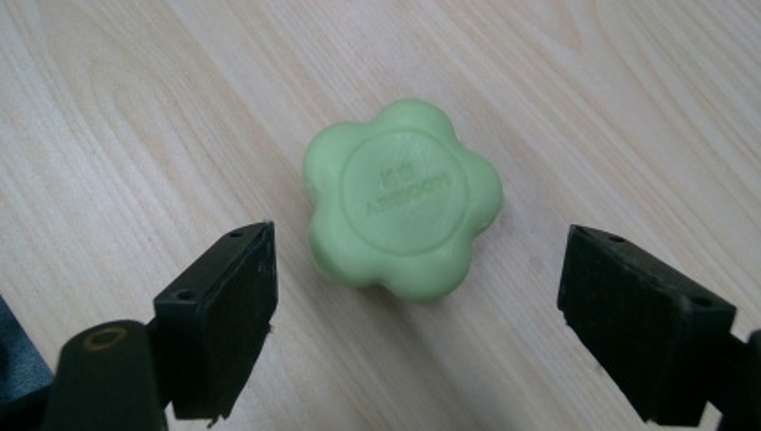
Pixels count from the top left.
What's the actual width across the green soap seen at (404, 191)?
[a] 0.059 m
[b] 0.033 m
[a]
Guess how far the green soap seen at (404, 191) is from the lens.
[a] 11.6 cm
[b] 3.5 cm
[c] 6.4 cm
[a]
